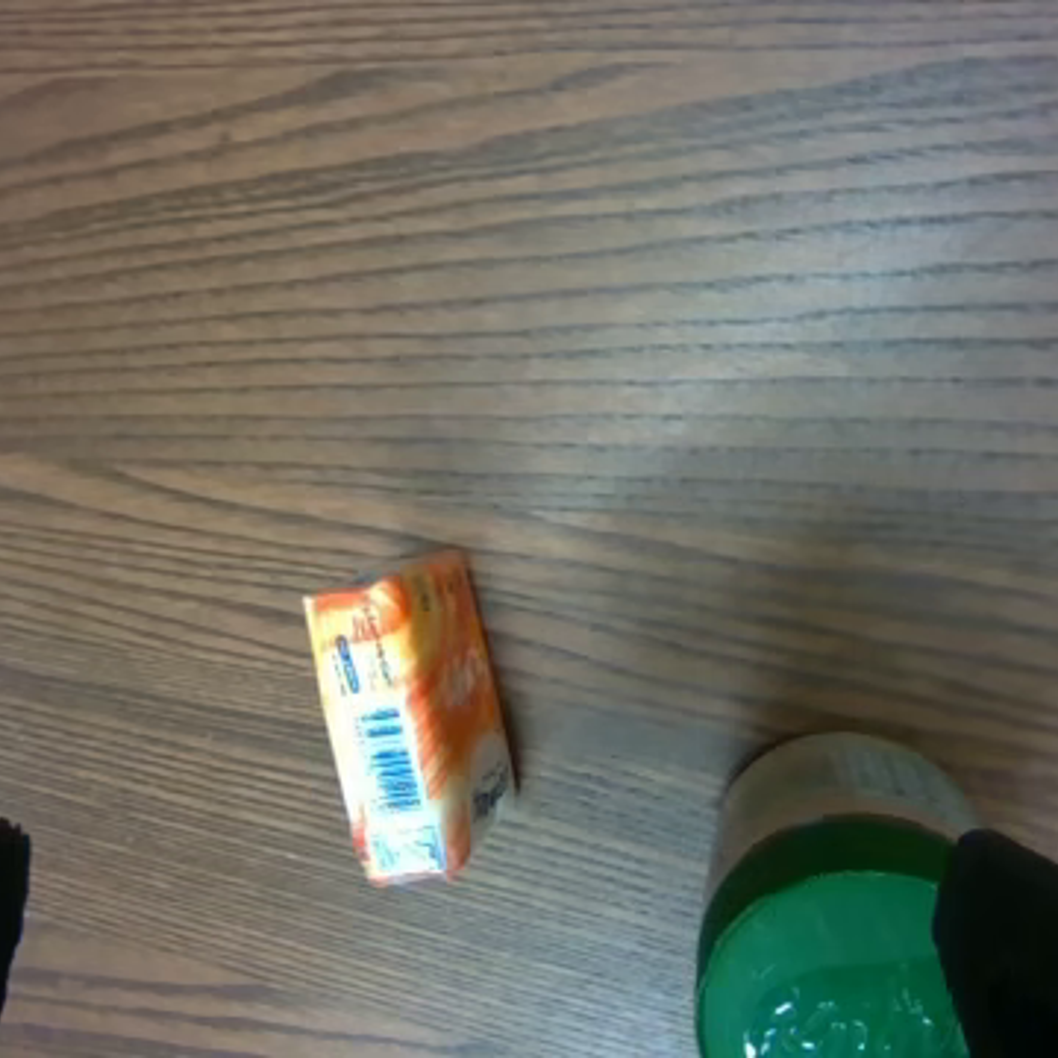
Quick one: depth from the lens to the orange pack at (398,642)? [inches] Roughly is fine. approximately 9 inches
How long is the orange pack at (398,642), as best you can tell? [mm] approximately 74 millimeters
